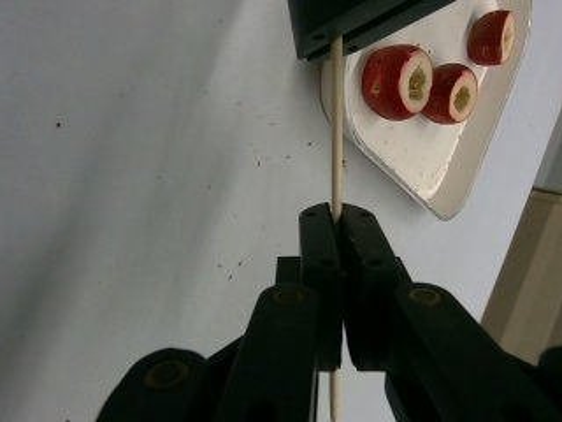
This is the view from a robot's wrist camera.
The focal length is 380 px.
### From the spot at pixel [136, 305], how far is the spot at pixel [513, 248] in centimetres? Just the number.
136

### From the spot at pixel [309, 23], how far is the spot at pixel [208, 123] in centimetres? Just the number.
5

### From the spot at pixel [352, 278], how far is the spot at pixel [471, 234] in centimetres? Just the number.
27

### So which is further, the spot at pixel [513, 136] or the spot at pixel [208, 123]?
spot at pixel [513, 136]

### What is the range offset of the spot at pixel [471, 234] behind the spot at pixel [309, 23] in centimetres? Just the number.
23

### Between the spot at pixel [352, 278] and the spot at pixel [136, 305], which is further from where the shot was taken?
spot at pixel [136, 305]

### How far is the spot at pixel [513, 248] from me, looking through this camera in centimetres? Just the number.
121

